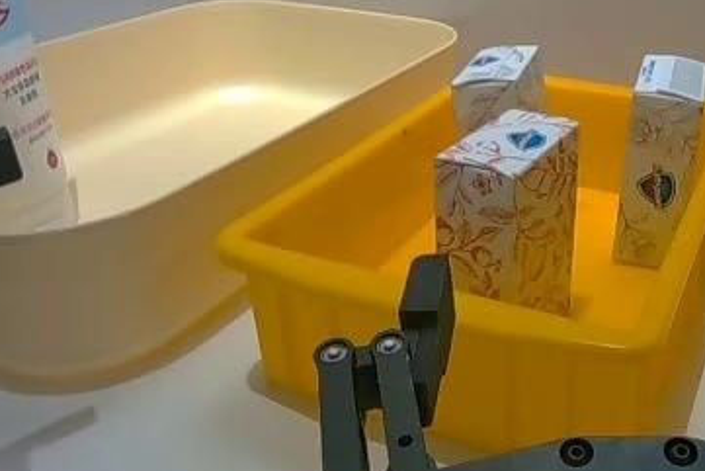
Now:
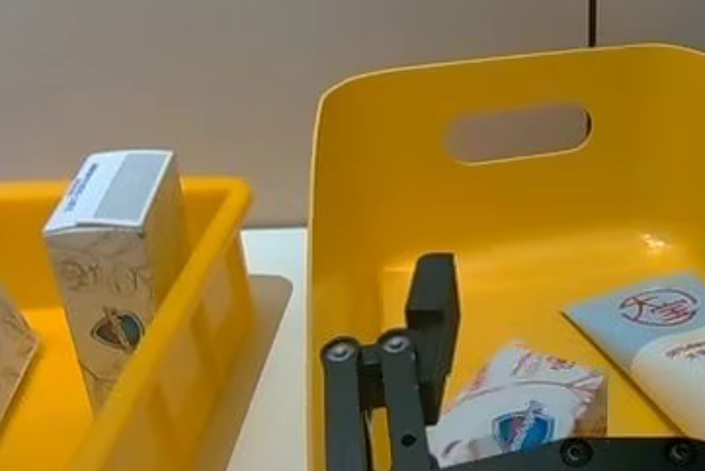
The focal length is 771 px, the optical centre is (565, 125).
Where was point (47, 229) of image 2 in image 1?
[637, 91]
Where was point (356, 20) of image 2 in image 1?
out of view
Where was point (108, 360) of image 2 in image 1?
[640, 211]
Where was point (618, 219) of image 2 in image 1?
out of view
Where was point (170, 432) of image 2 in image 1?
[696, 270]
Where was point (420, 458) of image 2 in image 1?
on the gripper
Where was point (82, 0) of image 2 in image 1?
out of view
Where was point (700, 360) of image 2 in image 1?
out of view
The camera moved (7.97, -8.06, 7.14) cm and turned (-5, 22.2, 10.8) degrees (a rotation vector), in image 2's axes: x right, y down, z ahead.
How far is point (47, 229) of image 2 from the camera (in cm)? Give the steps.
In image 1: (637, 91)
Lens distortion: small
Without the rotation = (637, 91) rotated by (5, -22.2, -10.8) degrees = (317, 36)
Disparity in x = 317 - 47 = 270 px
Pixels from centre = 317 - 565 = -248 px
Depth = (focal length * move right - pixels from centre * move ahead) / disparity = (771 * 7.97 - (-248) * 7.14) / 270 = (6144.87 - (-1770.72)) / 270 = 7915.59 / 270 = 29.3 cm
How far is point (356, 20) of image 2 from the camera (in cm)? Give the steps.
In image 1: out of view, so can't triangulate
Estimated depth: about 41.5 cm
